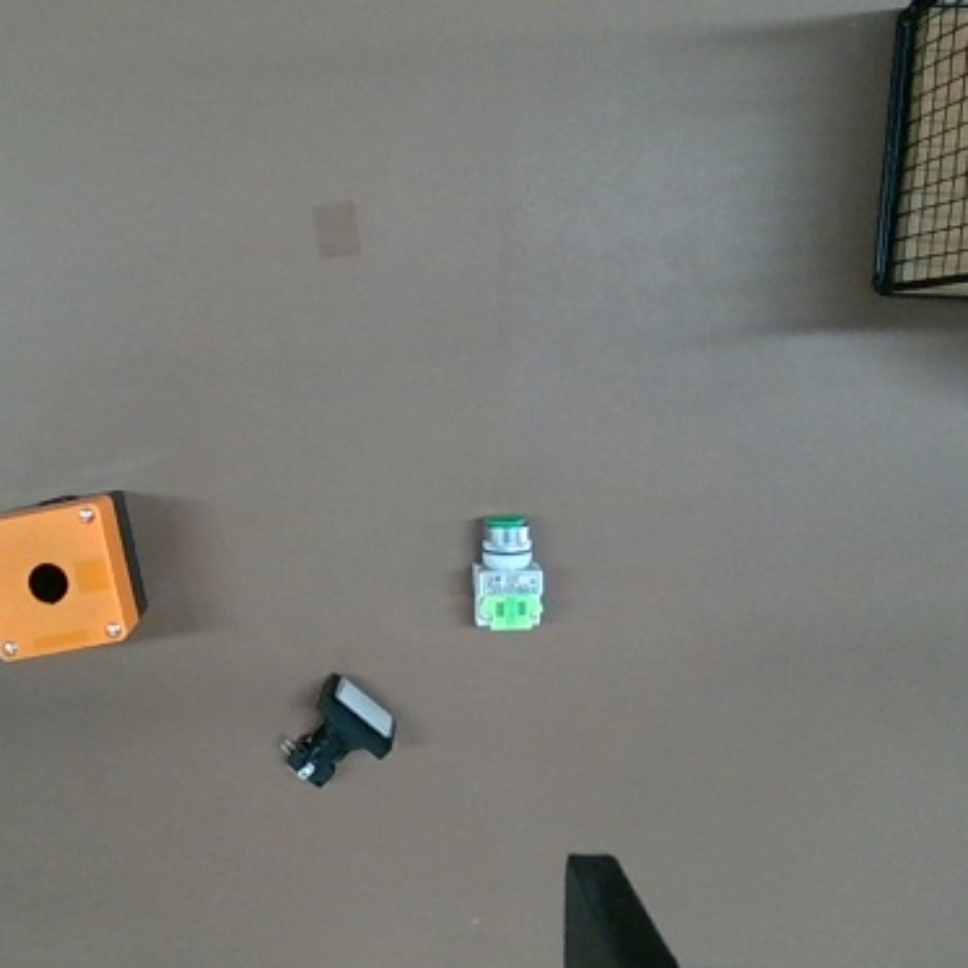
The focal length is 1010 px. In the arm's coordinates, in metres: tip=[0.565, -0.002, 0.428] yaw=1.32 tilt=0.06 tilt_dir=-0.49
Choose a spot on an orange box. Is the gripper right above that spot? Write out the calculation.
Orange box: pixel (55, 561)
Where the gripper would land: (331, 498)
Offset right in the image ≈ -0.147 m
Offset up in the image ≈ -0.023 m
Image right, in the arm's axes = (cos(yaw), sin(yaw)) = (cos(1.32), sin(1.32)) = (0.248, 0.969)
Image up, in the arm's axes = (-sin(yaw), cos(yaw)) = (-0.969, 0.248)
Move = offset right * image right + offset up * image up = -0.147 * (0.248, 0.969) + (-0.023) * (-0.969, 0.248) = (-0.014, -0.148) m
Goal = tip + move = (0.565, -0.002) + (-0.014, -0.148) = (0.551, -0.150) m
Length of the move = sqrt((-0.014)^2 + (-0.148)^2) = 0.149 m
Lined up (within 0.02 m)? 0.149 >= 0.02, so no
